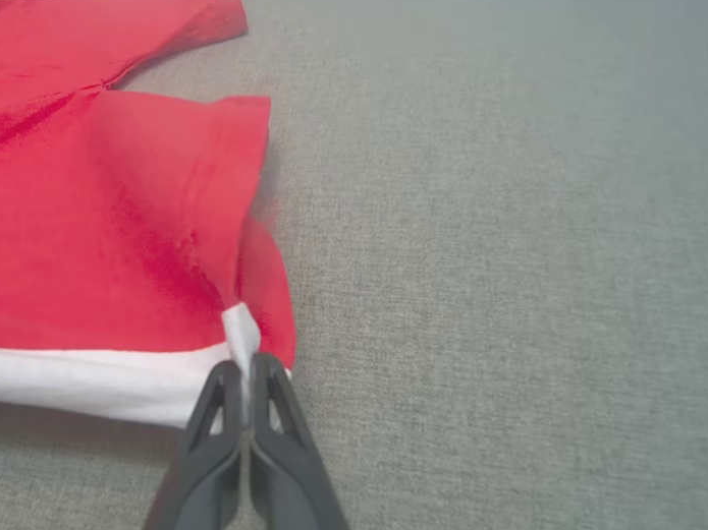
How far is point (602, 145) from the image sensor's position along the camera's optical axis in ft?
0.70

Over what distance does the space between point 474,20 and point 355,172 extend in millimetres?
148

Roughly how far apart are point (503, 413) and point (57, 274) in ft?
0.47

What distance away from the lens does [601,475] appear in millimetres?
129

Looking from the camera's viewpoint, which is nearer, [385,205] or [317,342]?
[317,342]

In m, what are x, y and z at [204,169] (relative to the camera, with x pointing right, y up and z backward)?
(-0.052, 0.034, -0.174)

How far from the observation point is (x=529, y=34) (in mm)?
287

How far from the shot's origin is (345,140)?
0.21 metres

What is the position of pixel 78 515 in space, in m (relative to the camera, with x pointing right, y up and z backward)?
(-0.071, -0.066, -0.114)

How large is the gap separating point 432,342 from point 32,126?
0.665ft

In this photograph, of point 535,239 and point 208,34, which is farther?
point 208,34

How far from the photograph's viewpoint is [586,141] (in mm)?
216

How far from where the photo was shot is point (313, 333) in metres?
0.15

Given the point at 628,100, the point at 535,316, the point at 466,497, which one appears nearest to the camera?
the point at 466,497

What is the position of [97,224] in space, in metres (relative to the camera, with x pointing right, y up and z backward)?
(-0.093, 0.016, -0.172)

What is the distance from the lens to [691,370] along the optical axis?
0.15 metres

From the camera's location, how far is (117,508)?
0.377 ft

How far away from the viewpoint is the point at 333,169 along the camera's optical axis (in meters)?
0.20

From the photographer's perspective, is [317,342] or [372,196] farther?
[372,196]

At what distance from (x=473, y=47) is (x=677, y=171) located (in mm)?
116

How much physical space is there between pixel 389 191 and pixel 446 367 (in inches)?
2.90

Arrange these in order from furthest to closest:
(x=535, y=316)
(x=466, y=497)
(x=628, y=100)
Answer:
(x=628, y=100)
(x=535, y=316)
(x=466, y=497)
